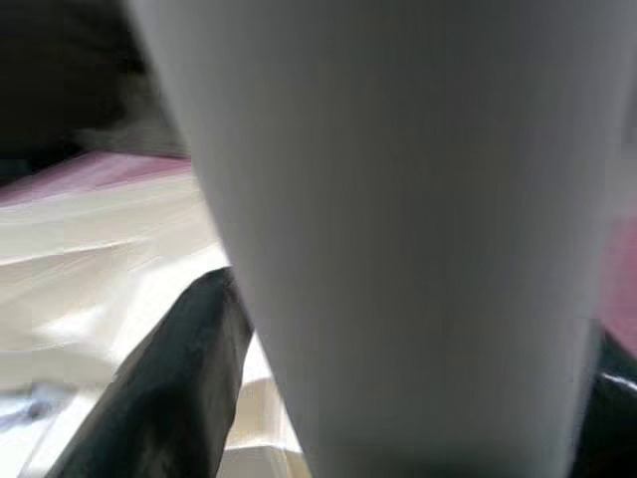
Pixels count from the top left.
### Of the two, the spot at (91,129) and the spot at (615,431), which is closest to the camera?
The spot at (615,431)

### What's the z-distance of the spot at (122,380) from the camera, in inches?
~2.4 in

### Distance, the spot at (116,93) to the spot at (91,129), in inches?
~3.8 in

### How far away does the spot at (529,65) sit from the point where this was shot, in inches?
~1.8 in

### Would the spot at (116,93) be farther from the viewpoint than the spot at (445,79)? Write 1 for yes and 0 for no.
1

